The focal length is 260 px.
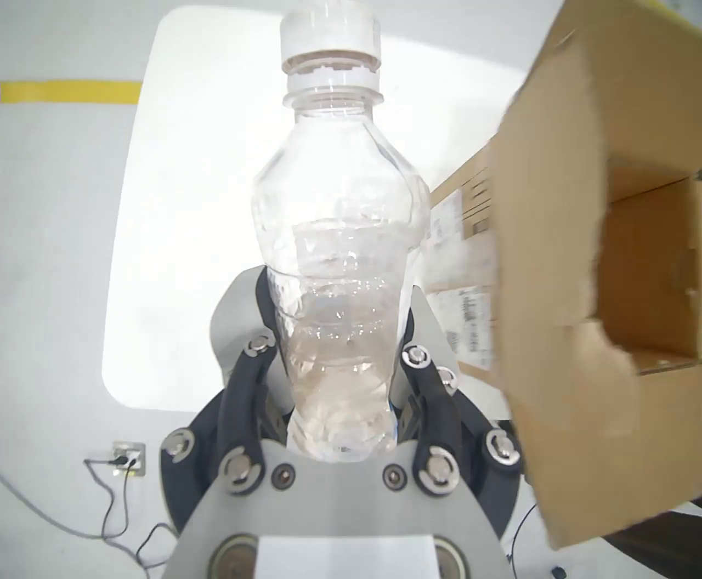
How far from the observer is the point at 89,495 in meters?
0.828

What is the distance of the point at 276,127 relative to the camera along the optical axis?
37.1cm

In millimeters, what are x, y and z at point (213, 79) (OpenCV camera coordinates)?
(-186, -306, 359)

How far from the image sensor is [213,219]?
1.171 feet

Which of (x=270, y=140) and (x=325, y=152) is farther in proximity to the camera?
(x=270, y=140)

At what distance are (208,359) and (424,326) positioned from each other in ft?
1.109

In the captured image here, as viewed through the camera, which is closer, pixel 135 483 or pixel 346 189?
pixel 346 189

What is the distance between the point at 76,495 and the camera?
82.1 centimetres

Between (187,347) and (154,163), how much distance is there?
257 mm

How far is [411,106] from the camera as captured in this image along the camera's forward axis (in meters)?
0.400

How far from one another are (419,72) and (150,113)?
410mm

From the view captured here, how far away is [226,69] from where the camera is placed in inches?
14.24

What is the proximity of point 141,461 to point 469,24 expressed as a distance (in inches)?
86.49

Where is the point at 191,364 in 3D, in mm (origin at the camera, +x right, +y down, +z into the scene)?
(-203, 98, 347)

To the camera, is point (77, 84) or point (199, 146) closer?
point (199, 146)

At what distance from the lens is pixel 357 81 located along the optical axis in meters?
0.073

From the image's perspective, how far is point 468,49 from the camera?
43.52 inches
